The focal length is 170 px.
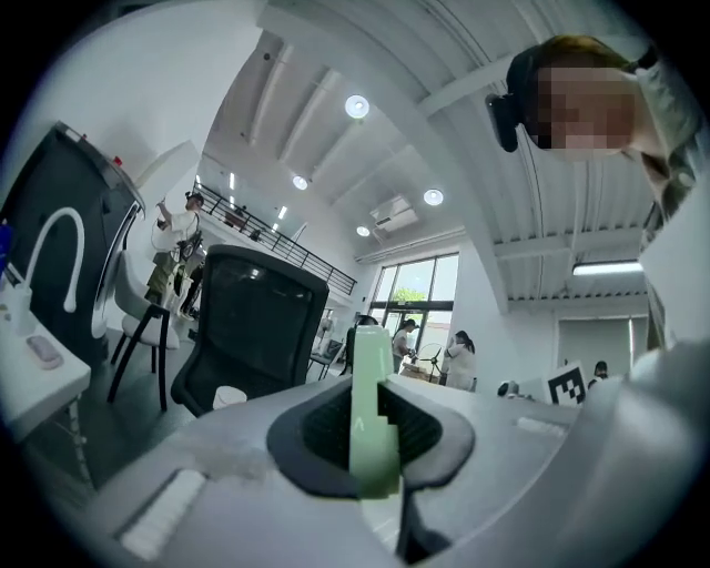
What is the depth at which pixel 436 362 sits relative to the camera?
131.25 inches

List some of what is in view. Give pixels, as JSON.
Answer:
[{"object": "soap dish", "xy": [372, 413]}]

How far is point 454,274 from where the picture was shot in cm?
413.1

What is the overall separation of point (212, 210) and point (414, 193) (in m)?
5.957

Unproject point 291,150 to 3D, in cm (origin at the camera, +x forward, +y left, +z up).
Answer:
(414.0, 214.2, 435.5)

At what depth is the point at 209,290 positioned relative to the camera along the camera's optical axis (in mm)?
441

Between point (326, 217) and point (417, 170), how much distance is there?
3496mm

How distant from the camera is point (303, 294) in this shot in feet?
1.279

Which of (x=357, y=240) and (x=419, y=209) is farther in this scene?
(x=357, y=240)

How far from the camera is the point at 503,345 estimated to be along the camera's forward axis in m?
2.456

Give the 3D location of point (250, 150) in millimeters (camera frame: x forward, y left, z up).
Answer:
(3819, 3468, 4399)

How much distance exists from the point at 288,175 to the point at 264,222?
1786 millimetres

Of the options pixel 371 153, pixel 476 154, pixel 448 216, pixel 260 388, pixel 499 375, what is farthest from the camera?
pixel 448 216

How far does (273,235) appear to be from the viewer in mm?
4902

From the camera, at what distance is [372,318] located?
1496mm

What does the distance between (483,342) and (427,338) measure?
1.398 m

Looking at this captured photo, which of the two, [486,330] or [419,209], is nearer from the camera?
[486,330]

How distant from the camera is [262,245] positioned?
461.4 cm
